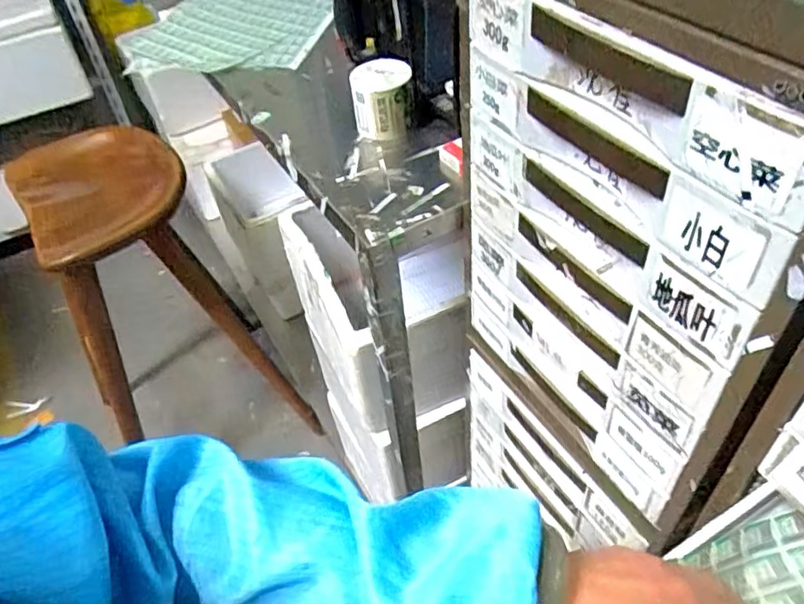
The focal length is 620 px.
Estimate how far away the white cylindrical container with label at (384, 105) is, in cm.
67.2
